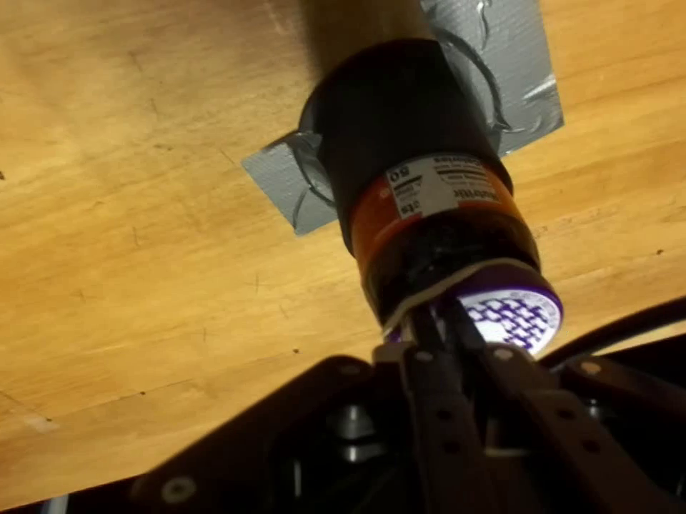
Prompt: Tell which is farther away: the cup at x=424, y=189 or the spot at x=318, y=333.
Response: spot at x=318, y=333

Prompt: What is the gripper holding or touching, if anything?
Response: It seems to be the lid end of a jar.

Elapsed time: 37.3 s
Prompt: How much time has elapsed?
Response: 37.3 seconds

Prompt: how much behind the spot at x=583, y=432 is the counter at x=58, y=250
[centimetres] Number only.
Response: 21.7

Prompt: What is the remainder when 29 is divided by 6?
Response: The remainder is 5.

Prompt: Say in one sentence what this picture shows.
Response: A dark robot gripper is at the purple-rimmed lid of a jar that sits in a black holder on a wooden surface.

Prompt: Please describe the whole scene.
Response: A jar with an orange and white label sits in a black cylindrical holder on a light wooden surface, with silver tape on either side of the holder. The jar has a tan band around it and a lid with a purple rim and a purple and white pattern. Dark gripper parts reach in from the bottom of the picture, and a black cable is at the right.

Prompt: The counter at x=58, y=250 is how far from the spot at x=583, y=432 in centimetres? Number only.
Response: 30.5

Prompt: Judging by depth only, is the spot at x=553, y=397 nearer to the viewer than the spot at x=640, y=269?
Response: yes

